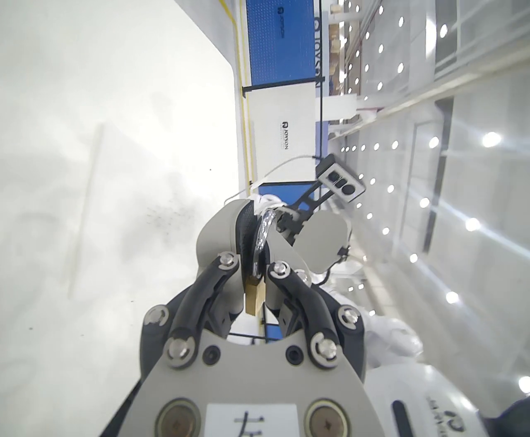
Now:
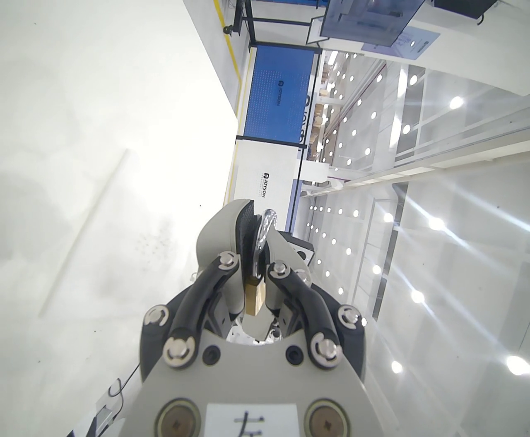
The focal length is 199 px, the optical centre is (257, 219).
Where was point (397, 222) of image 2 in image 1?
[445, 145]
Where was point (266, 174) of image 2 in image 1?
[284, 123]
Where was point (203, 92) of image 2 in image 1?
[174, 38]
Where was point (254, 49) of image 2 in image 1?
out of view
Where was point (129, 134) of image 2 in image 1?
[99, 106]
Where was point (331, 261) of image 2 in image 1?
[372, 202]
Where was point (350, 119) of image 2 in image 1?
[373, 33]
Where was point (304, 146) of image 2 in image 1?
[321, 80]
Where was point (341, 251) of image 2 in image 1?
[382, 190]
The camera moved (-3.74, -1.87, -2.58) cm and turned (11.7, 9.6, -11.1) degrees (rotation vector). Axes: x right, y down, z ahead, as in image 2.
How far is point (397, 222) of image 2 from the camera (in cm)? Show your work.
In image 1: (445, 145)
Lens distortion: too large to triangulate
Depth ≈ 454.7 cm
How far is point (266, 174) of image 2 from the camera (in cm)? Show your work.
In image 1: (284, 123)
Lens distortion: small
Corrected for the turn = (284, 123) rotated by (-11.7, -9.6, 11.1) degrees = (263, 173)
Shift in x = 263 - 266 = -3 px, too small to triangulate
Depth ≈ 328.7 cm
